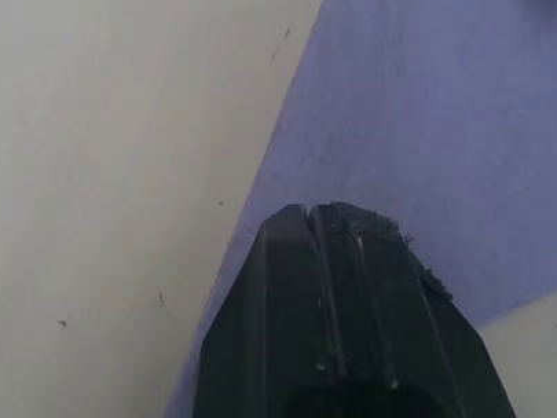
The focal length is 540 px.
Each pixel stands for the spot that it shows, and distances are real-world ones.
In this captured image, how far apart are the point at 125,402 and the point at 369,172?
6.1 centimetres

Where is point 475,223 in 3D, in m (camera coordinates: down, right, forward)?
(0.003, 0.037, 0.102)

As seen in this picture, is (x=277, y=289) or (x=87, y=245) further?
(x=87, y=245)

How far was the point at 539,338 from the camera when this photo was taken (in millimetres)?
93

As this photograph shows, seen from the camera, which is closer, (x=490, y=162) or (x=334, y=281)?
(x=334, y=281)

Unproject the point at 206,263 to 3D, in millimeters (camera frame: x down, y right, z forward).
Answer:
(10, -14, 104)

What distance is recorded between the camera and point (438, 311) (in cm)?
6.9

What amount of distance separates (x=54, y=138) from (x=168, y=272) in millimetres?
45

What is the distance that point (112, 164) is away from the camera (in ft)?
0.386

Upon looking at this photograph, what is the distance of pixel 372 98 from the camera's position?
11.5cm

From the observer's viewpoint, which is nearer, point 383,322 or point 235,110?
point 383,322

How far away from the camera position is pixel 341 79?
117mm

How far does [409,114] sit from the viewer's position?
112mm

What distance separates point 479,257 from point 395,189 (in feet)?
0.066

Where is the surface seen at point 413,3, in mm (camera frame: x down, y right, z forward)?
(-48, 31, 123)

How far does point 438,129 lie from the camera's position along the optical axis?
111 mm

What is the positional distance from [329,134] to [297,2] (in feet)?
0.132

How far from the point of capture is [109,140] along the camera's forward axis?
0.120 m

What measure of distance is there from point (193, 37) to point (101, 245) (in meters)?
0.056

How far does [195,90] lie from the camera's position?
12.3 centimetres

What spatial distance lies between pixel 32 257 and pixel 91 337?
0.022m
